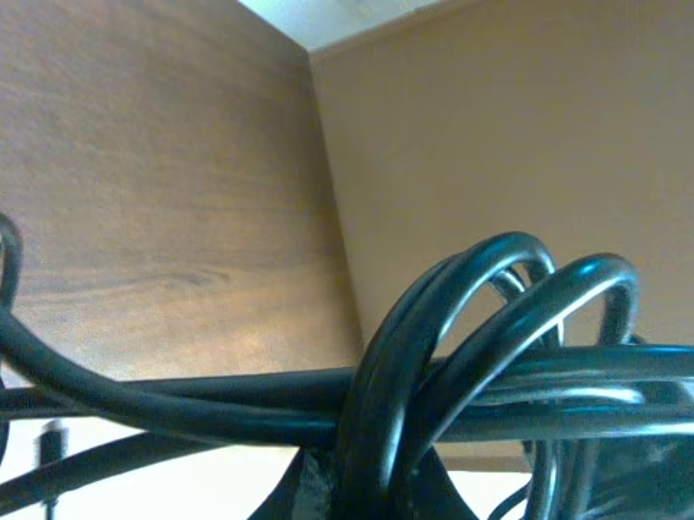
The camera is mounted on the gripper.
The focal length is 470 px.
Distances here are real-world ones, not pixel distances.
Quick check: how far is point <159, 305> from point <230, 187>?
around 20.5 centimetres

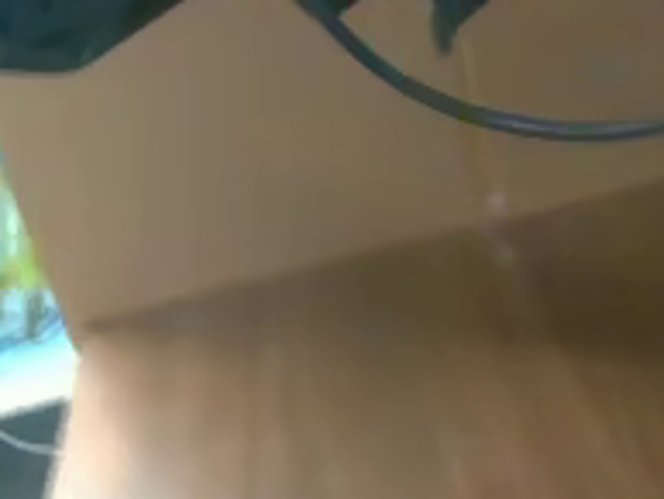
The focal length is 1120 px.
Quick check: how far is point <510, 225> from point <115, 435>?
around 40.5 centimetres

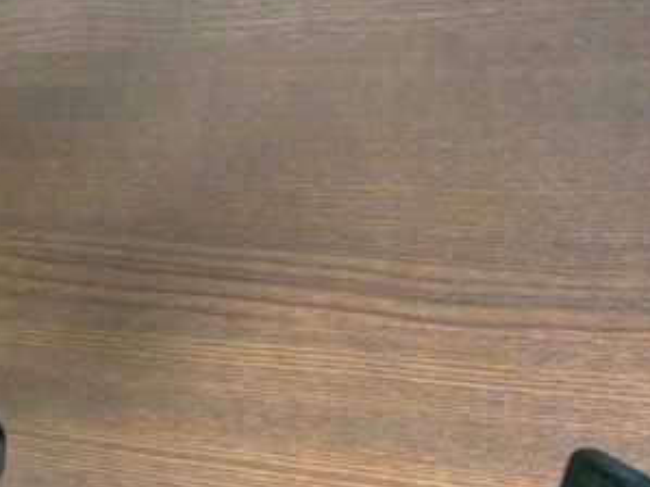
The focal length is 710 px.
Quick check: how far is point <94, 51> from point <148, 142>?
around 8.4 centimetres

